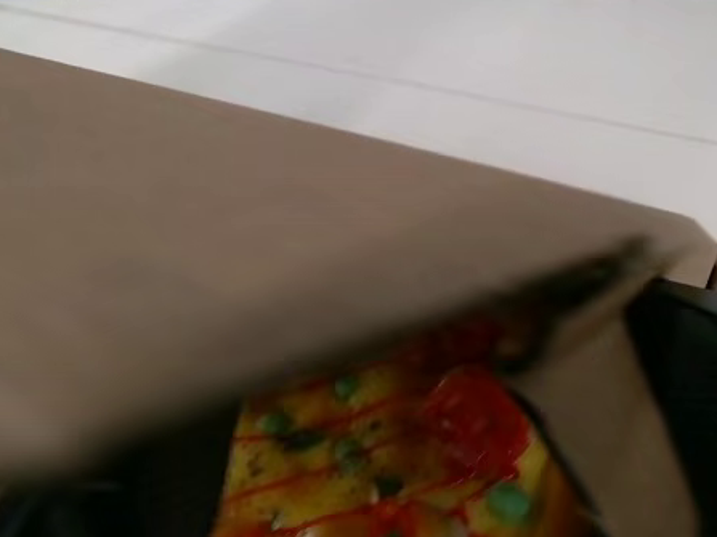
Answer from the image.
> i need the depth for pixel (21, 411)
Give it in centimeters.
8 centimeters
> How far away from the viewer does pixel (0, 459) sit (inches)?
3 inches
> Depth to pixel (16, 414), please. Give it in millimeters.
75 millimeters
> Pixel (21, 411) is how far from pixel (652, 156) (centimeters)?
30 centimeters
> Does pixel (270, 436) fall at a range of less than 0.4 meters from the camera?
yes
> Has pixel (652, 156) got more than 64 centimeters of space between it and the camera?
no
